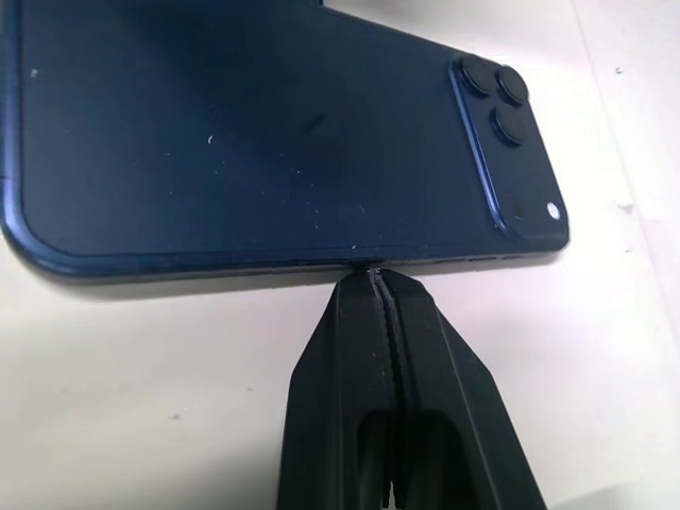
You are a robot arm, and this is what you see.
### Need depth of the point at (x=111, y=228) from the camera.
7.2 cm

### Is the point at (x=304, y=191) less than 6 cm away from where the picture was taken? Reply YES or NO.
NO

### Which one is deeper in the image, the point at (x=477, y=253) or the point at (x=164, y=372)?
The point at (x=477, y=253)

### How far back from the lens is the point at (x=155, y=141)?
8.0 cm

